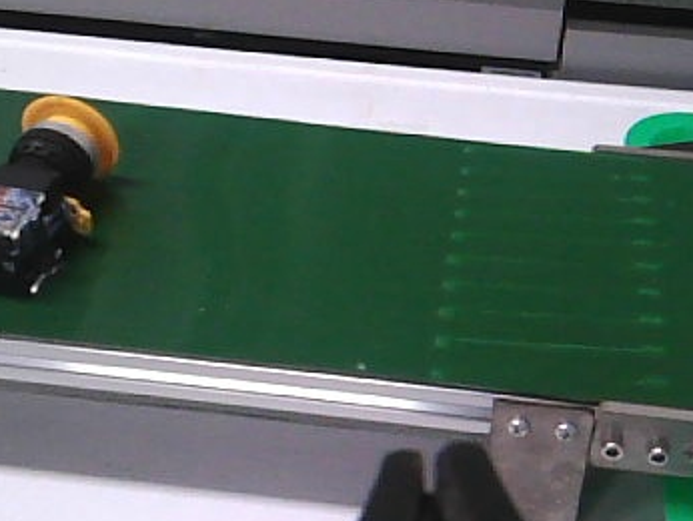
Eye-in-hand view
**Please tell me the depth of pixel column 519, row 401 as seen from the camera. A rough figure will do. Tell me briefly.**
Roughly 32 cm from the viewpoint.

**The button at column 17, row 209: more than 85 cm from the lens or not?**
no

**How far does pixel column 615, row 379 lie from the point of view of this shot? A rough figure will do. Tell me briefly.**
About 32 cm from the camera.

**Which one is more in the foreground, pixel column 673, row 201 or pixel column 401, row 423? Answer in a sentence.**
Pixel column 401, row 423 is closer to the camera.

**Work out how far pixel column 235, row 339 is from the camera's viewpoint. A rough figure will do. Tell me briefly.**
34 cm or so.

**Find the distance between pixel column 237, row 151 and the camera. A rough figure will do. Tell me briefly.**
Estimated at 43 cm.

**Pixel column 499, row 33 is how far from the camera? A rough figure will do. Tell me briefly.**
61 cm, roughly.

